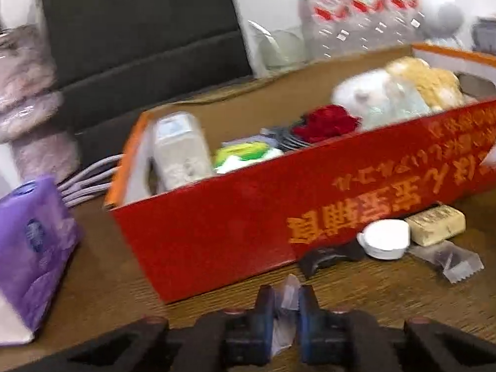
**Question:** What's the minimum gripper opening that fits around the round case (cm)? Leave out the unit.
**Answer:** 3.0

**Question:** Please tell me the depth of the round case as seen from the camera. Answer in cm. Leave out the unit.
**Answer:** 20.1

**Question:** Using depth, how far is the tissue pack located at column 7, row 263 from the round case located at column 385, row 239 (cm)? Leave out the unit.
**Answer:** 23.4

